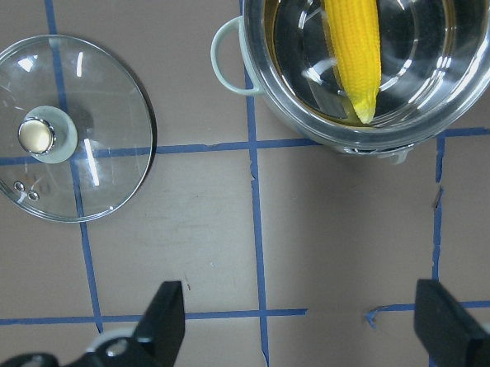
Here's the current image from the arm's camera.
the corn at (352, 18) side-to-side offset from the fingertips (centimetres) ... right 6.3
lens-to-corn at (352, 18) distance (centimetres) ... 37.9
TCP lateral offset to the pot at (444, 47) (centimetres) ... right 16.6
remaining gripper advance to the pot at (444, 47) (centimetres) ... 28.9
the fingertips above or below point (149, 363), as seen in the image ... above
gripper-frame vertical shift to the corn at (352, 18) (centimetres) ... up 16.4
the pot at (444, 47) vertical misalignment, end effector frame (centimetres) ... up 14.2
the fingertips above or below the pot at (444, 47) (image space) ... below
